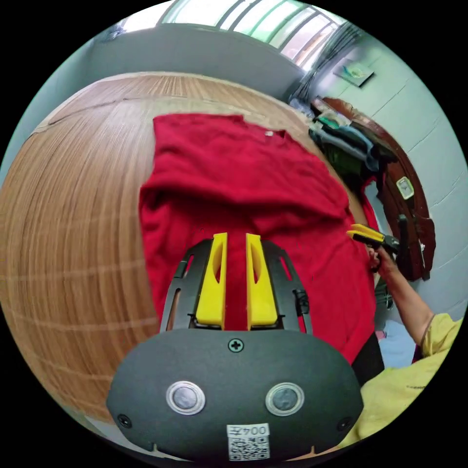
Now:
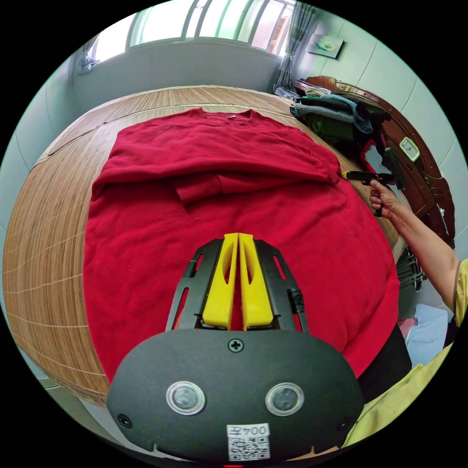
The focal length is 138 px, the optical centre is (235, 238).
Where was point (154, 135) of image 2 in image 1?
[207, 139]
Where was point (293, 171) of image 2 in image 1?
[324, 213]
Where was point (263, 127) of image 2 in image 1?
[295, 153]
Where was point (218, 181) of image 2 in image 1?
[284, 219]
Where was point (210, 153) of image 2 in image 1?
[273, 185]
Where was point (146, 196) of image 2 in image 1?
[218, 218]
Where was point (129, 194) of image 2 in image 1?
[197, 211]
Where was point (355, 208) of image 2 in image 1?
[354, 243]
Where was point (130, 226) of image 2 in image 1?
hidden
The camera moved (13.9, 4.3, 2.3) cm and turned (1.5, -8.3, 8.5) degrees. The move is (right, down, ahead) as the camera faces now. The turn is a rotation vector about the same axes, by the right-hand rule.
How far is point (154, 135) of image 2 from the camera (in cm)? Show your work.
In image 1: (207, 139)
Lens distortion: too large to triangulate
Estimated depth ~ 24.2 cm
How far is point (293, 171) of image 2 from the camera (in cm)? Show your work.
In image 1: (324, 213)
Lens distortion: too large to triangulate
Estimated depth ~ 24.6 cm
